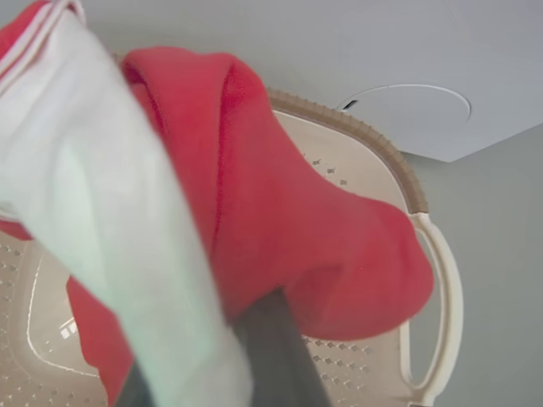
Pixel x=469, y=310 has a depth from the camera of 46.3cm.
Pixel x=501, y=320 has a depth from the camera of 47.4cm.
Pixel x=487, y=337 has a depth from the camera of 46.0cm.
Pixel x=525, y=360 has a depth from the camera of 46.8cm.
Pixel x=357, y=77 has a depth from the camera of 32.4cm.
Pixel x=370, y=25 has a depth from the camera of 27.0cm.
